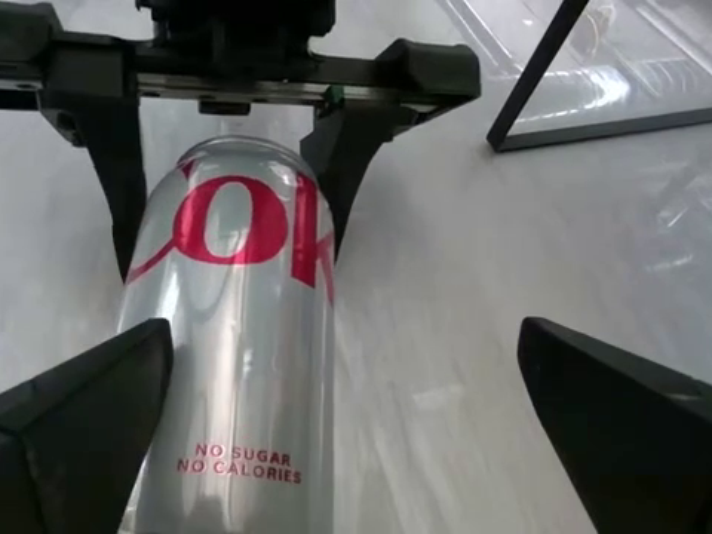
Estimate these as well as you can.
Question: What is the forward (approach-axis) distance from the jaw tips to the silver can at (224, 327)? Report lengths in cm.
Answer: about 0.5 centimeters

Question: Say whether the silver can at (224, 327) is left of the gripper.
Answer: yes

